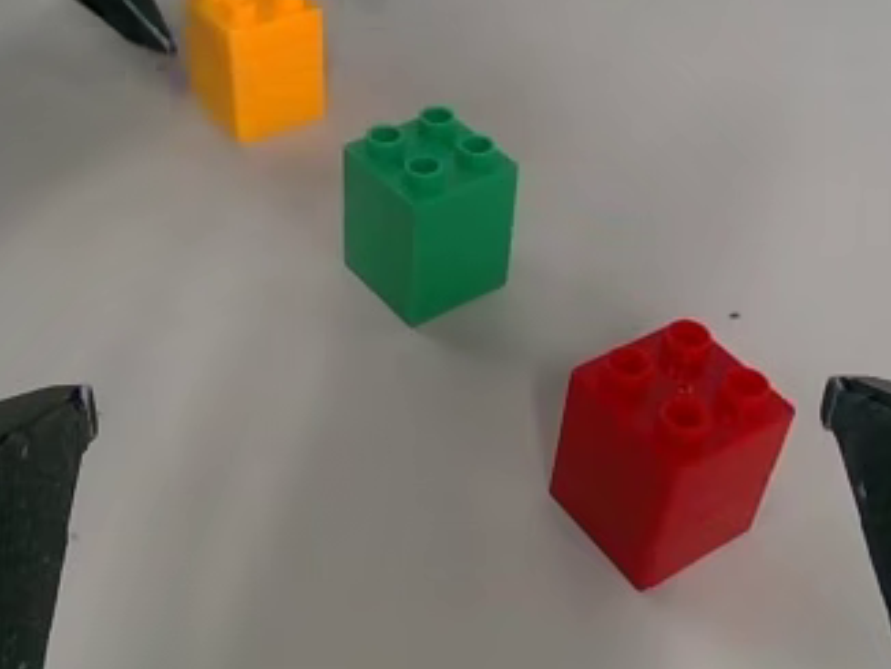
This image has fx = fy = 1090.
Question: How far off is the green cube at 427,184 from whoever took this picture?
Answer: That's 0.254 m.

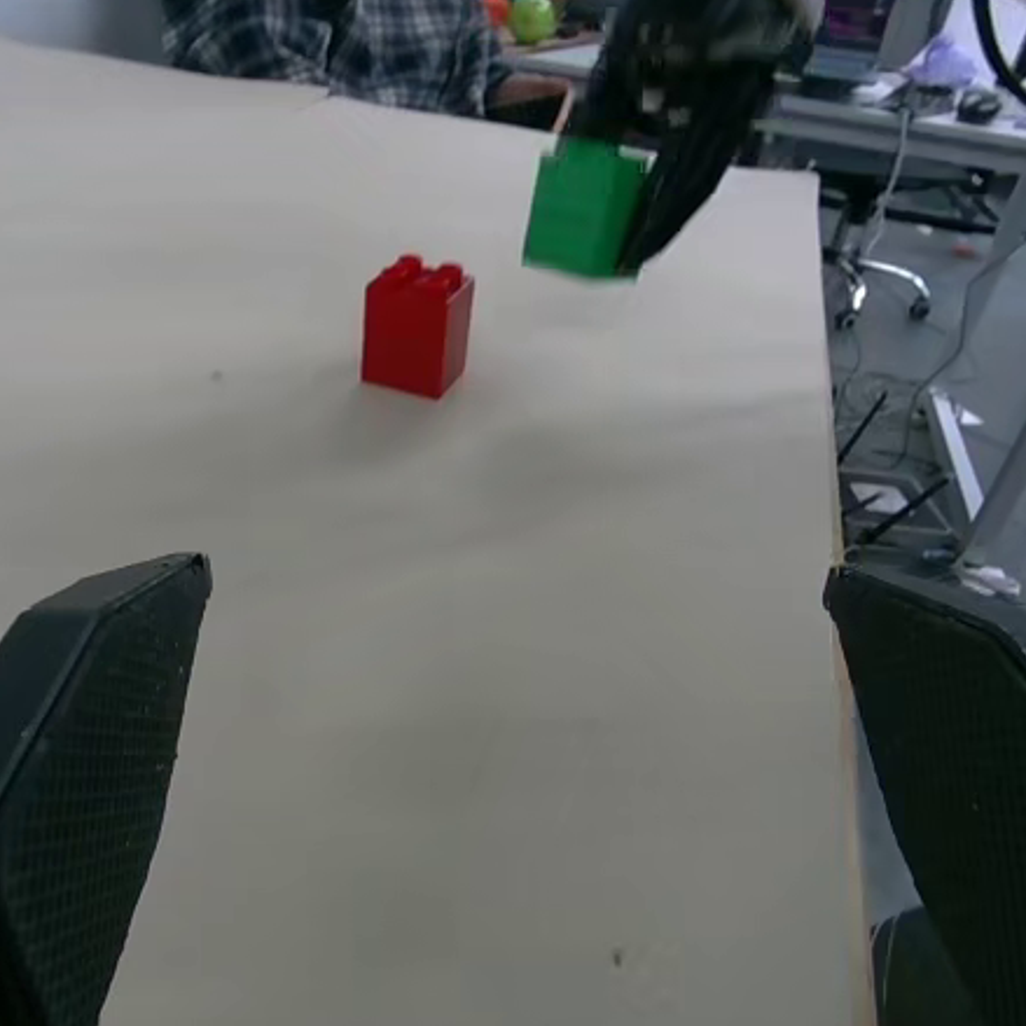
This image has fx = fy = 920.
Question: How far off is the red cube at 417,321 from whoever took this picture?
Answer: That's 0.327 m.

